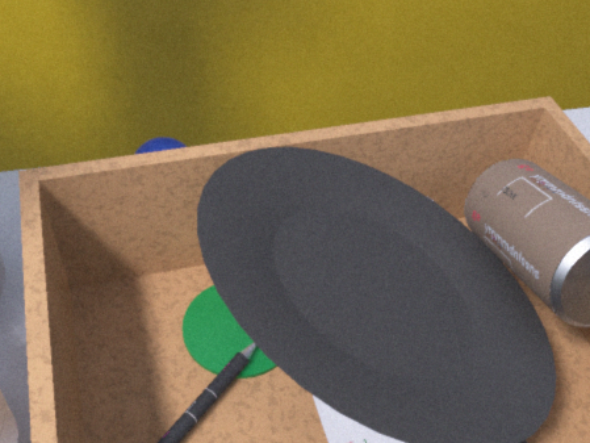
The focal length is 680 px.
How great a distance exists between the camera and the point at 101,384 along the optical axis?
0.47 meters

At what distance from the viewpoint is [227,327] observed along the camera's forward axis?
0.51 metres

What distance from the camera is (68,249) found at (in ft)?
1.62

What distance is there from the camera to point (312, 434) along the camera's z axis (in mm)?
461

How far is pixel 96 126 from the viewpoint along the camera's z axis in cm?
85.0

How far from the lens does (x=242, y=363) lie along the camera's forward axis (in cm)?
47.8

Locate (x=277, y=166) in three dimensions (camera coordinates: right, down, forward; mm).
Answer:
(-11, -35, 440)

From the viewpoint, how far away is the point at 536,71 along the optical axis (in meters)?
0.96

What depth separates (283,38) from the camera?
822 millimetres

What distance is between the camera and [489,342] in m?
0.41
